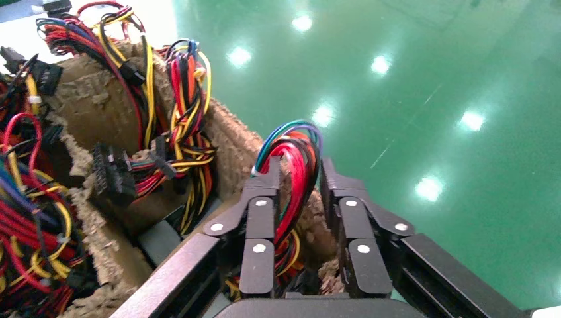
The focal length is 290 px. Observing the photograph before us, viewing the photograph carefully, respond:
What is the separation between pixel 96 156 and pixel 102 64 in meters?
0.094

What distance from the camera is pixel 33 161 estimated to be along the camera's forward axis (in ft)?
0.578

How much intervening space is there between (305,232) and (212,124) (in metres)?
0.112

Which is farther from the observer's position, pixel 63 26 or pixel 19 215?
pixel 63 26

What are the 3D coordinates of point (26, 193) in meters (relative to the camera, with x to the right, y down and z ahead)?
(-0.133, 0.016, 0.148)

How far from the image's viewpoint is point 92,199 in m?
0.188

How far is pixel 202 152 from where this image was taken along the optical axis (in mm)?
211

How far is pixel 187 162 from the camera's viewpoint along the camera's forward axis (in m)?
0.200

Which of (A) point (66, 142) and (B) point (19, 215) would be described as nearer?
(B) point (19, 215)

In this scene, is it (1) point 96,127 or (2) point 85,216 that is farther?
(1) point 96,127

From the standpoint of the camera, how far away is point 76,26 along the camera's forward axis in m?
0.217

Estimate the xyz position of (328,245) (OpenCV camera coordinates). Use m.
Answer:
(0.030, 0.055, 0.190)

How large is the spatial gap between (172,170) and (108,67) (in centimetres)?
11.7

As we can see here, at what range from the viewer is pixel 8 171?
0.142m

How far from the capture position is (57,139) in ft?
0.679

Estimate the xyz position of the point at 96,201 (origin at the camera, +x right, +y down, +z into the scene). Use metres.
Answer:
(-0.125, 0.026, 0.191)

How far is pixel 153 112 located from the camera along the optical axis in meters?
0.243

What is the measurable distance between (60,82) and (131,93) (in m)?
0.048

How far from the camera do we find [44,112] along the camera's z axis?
19.9 cm

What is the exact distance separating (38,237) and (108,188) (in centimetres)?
4.1

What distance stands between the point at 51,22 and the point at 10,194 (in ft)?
0.481
